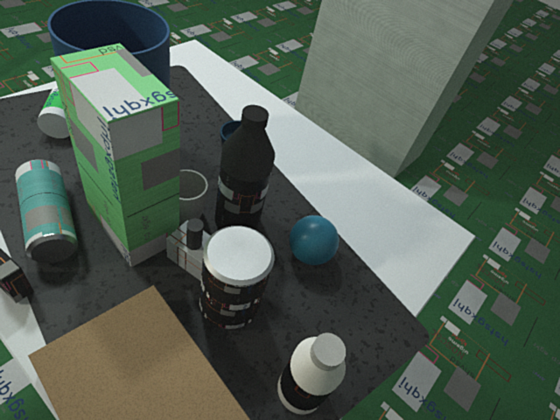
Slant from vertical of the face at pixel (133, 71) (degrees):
90
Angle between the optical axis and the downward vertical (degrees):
42
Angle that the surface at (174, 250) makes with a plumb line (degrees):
0
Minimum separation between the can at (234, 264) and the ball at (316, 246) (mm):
64
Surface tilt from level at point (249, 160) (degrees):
62
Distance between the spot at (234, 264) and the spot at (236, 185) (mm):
118
